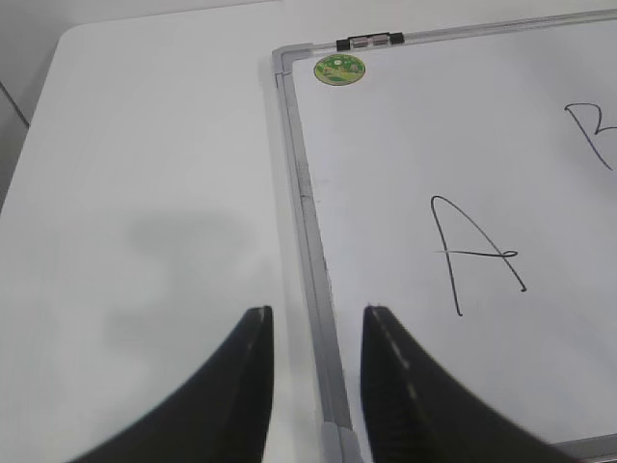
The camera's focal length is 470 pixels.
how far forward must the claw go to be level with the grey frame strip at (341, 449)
The grey frame strip at (341, 449): 12.6cm.
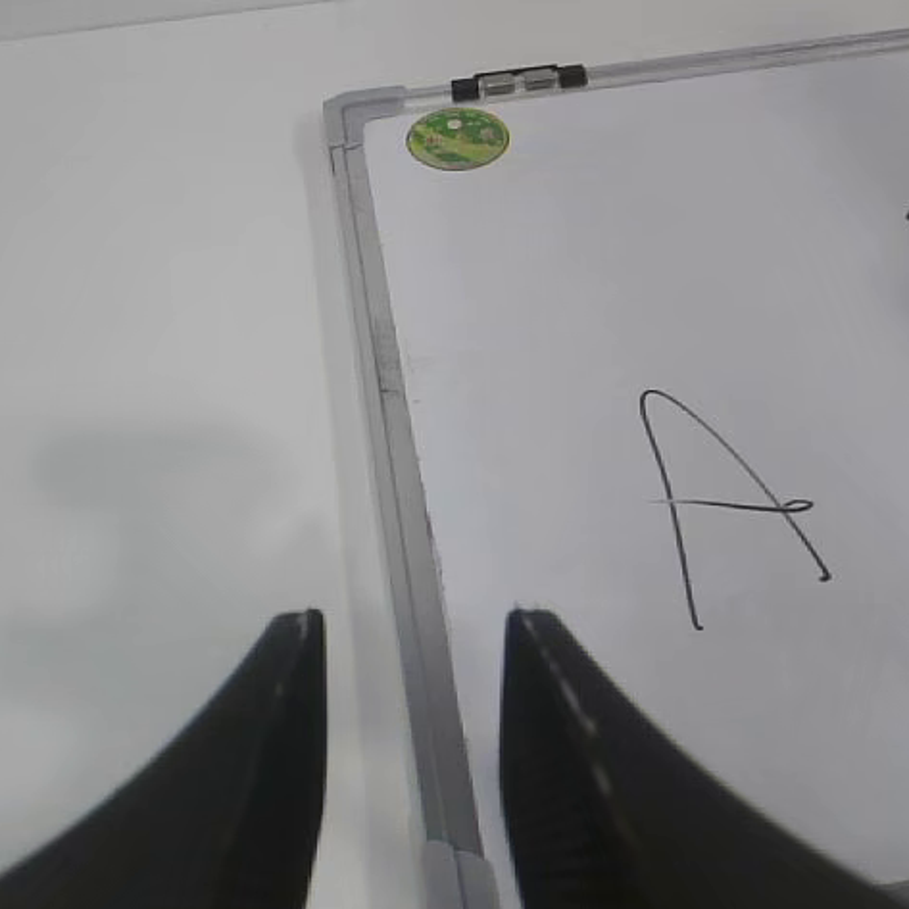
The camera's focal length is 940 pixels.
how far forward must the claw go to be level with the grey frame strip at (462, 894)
The grey frame strip at (462, 894): 12.6cm.
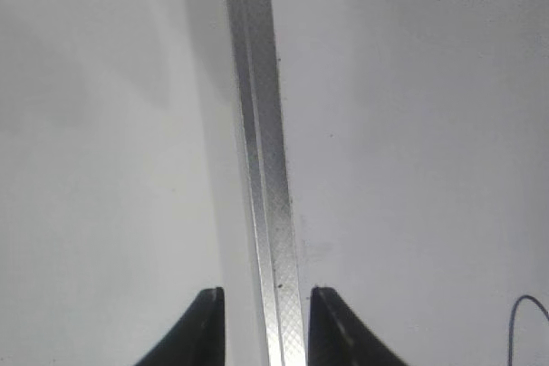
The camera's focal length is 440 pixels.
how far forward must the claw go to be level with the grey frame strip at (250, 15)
The grey frame strip at (250, 15): 10.4cm.
